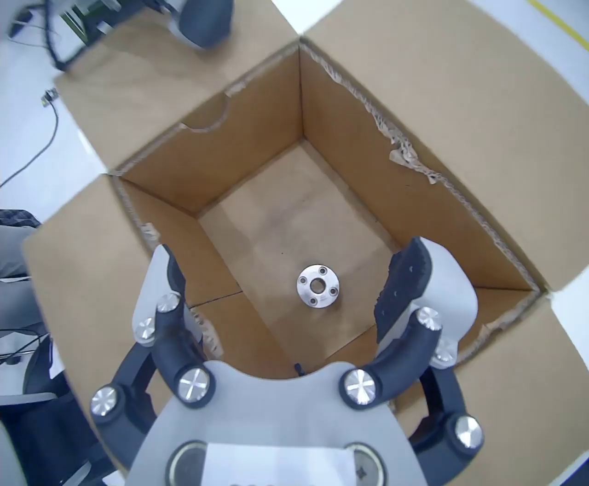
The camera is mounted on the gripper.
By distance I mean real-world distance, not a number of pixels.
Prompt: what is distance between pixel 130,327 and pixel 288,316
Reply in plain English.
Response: In the real scene, pixel 130,327 and pixel 288,316 are separated by 19.3 cm, point to point.

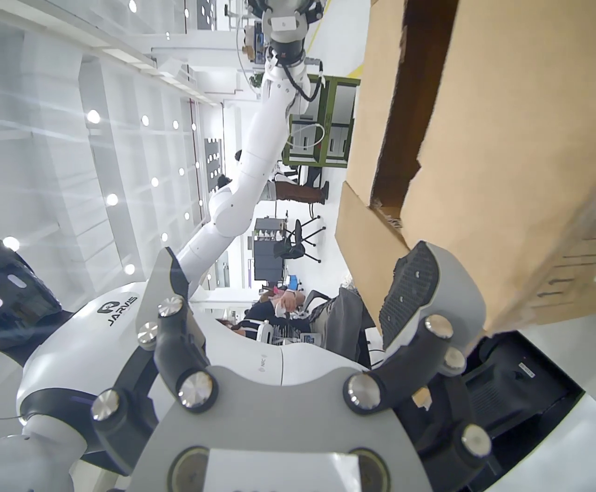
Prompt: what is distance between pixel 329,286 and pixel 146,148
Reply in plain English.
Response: In the real scene, pixel 329,286 and pixel 146,148 are separated by 525.5 cm, point to point.

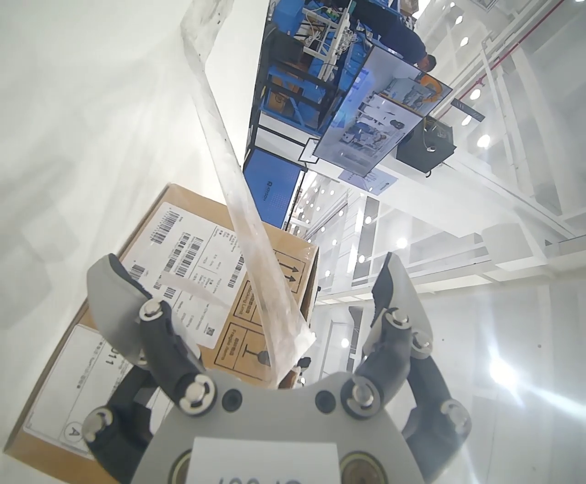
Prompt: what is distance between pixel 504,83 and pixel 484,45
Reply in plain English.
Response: In the real scene, pixel 504,83 and pixel 484,45 are separated by 86.3 cm, point to point.

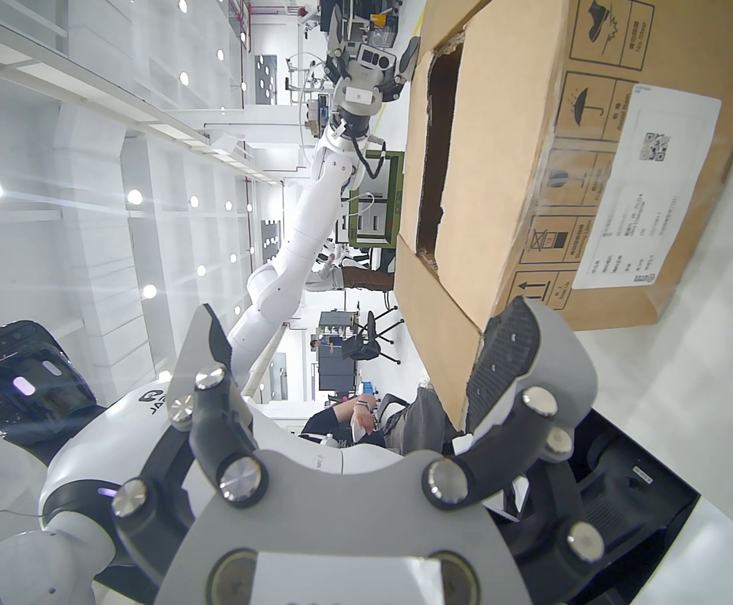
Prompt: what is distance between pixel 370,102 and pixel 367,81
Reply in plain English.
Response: In the real scene, pixel 370,102 and pixel 367,81 are separated by 2.8 cm, point to point.

